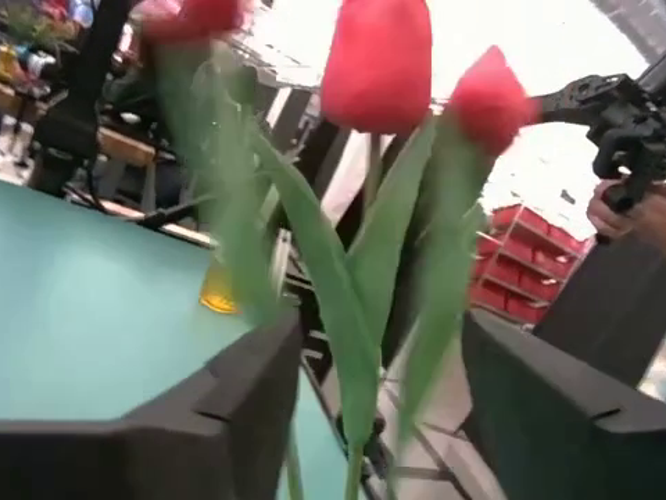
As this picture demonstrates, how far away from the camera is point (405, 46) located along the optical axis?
126 mm

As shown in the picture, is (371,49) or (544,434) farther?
(371,49)

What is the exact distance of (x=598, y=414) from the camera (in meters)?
0.06

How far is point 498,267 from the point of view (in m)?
5.08

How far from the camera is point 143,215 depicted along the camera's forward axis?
75.6 centimetres

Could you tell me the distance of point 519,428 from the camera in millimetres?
76

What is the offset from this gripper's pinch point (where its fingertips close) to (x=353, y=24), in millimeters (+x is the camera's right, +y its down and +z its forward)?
(-8, -84, 19)

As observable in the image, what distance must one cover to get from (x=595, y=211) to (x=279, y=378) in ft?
2.22

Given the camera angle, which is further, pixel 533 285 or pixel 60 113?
pixel 533 285

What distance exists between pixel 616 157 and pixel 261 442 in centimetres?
65.4

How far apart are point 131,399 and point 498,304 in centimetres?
529.3

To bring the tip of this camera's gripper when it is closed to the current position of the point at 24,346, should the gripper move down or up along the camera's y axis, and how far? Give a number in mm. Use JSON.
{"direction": "down", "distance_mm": 65}

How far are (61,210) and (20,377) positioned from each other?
1.401 ft

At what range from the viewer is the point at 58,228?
0.65 metres

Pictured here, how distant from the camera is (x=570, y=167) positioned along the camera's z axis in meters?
4.57

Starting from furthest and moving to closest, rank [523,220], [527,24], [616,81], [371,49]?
[523,220] → [527,24] → [616,81] → [371,49]

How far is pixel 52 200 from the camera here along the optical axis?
73.3 cm

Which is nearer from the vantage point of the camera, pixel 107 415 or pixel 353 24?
pixel 353 24

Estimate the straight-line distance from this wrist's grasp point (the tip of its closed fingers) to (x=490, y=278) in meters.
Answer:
5.30

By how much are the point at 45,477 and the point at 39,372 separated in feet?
1.36

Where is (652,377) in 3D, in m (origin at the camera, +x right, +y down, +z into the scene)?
(1.248, 0.496, 1.694)

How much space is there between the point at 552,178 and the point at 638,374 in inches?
130.74

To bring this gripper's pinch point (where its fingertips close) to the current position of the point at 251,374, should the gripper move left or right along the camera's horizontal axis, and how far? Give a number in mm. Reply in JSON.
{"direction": "left", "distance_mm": 26}

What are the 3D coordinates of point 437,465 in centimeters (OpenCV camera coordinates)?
(53.9, 111.0, 227.3)

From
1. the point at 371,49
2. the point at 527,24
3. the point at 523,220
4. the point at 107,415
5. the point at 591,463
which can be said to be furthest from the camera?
the point at 523,220

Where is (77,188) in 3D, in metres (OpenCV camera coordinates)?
(-0.402, -0.097, 0.714)

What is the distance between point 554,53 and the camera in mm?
3298
